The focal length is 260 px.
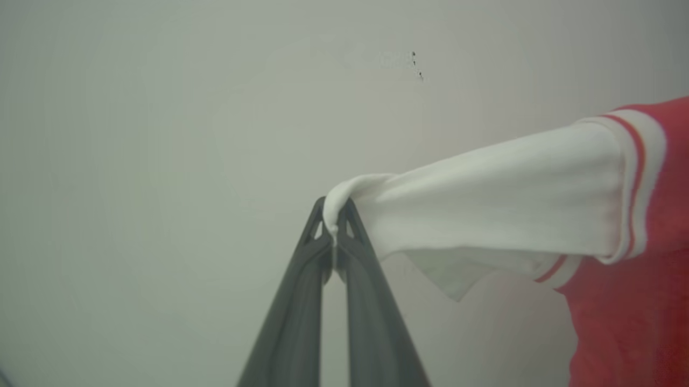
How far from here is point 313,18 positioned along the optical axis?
15.72 inches

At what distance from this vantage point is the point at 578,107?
1.195 ft

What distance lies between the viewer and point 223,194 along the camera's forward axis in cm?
41.8

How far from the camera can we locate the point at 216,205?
41.7 centimetres

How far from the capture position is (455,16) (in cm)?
39.6

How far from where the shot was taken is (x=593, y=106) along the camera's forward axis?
35.3 centimetres

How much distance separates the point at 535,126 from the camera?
374 mm

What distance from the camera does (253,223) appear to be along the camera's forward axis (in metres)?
0.429
